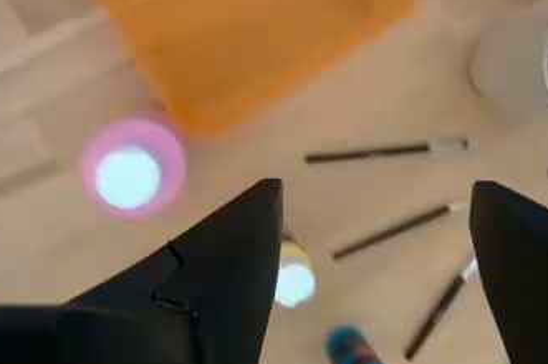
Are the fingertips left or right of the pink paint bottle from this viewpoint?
right
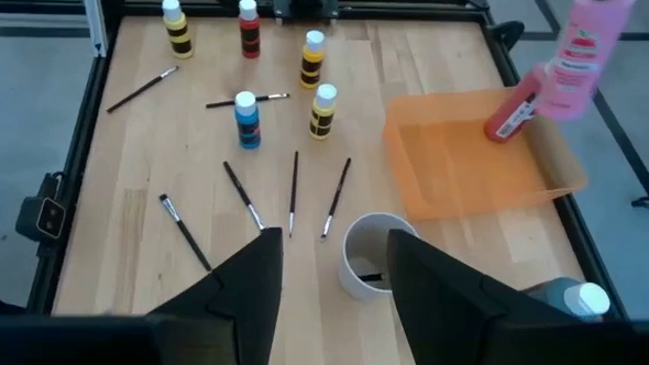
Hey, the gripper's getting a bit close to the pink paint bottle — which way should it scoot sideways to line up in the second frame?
right
